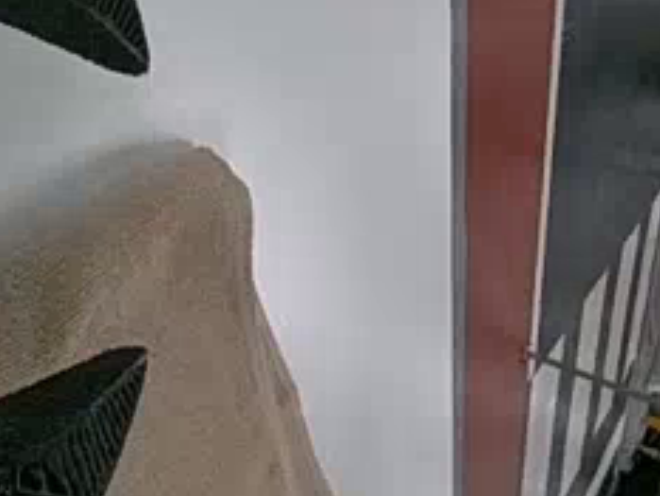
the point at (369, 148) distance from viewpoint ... 44.0cm
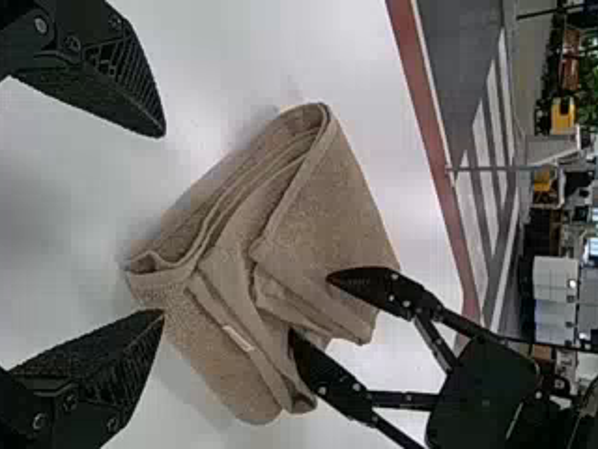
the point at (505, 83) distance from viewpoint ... 569.4cm
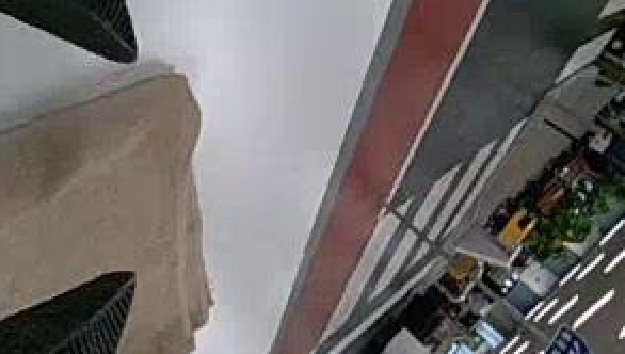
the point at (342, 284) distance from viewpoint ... 458.3cm
